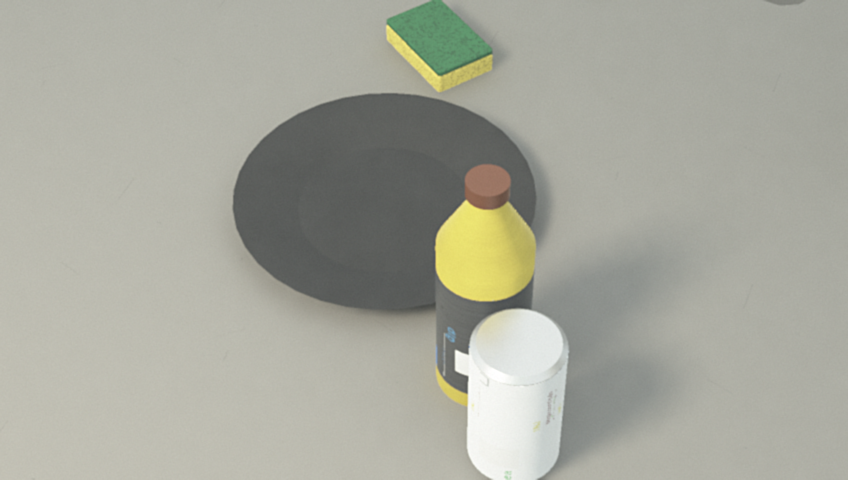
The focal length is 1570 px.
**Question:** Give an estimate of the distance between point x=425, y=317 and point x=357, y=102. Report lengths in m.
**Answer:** 0.24 m

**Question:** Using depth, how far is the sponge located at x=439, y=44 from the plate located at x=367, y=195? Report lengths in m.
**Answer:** 0.18 m

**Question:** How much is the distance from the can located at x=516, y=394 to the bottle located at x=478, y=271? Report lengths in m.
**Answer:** 0.09 m

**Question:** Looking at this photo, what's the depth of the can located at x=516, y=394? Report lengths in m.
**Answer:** 1.03 m

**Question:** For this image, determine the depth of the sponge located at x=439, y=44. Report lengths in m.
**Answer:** 1.41 m

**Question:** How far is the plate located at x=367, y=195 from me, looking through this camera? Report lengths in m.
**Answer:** 1.31 m

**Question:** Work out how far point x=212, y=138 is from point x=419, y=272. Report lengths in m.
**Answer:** 0.24 m

